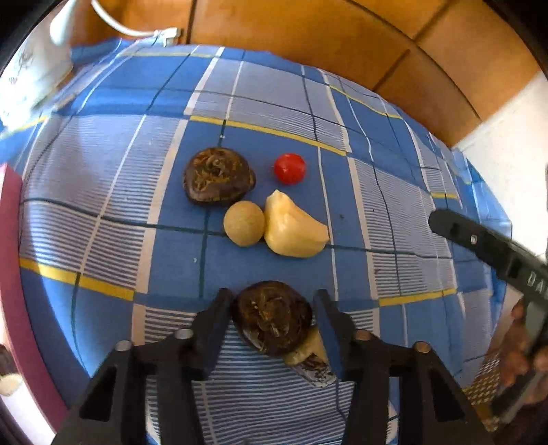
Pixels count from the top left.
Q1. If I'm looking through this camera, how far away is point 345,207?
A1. 7.2 in

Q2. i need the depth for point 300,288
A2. 5.6 in

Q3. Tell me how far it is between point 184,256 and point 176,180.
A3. 2.3 in

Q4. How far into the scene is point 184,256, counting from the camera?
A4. 4.9 in

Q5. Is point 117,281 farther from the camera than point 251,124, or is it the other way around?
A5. point 251,124

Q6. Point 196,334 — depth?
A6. 3.0 in

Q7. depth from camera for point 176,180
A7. 5.5 in

